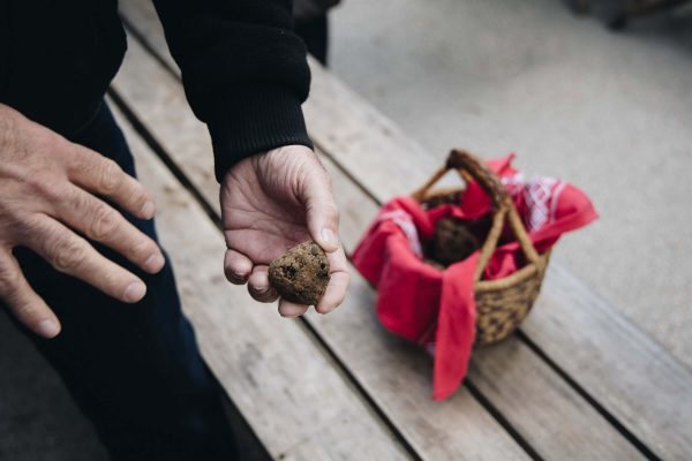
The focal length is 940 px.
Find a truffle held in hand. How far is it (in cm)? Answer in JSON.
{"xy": [300, 273], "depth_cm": 86.3}
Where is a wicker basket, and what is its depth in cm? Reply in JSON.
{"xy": [504, 291], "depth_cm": 104.7}
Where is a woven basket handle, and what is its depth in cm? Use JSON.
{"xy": [498, 206], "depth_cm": 108.3}
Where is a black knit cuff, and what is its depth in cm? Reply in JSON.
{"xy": [254, 123], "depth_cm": 88.6}
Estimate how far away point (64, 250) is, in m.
0.77
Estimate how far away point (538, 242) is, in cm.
110.2
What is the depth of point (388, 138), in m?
1.41
